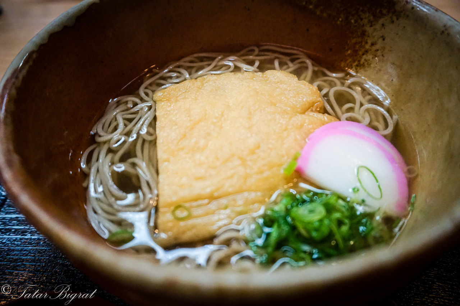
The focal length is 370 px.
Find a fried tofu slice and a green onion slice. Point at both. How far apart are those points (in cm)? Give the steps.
Fried tofu slice: pixel (227, 147), depth ≈ 15.9 cm
Green onion slice: pixel (363, 186), depth ≈ 14.4 cm
Gap in the image plane ≈ 5.5 cm
Depth gap = 15.9 − 14.4 = 1.5 cm
Distance = √(gap in the image plane² + depth gap²) = √(5.5² + 1.5²) = 5.7 cm
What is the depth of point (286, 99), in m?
0.18
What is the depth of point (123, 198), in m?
0.16
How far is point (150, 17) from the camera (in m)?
0.19
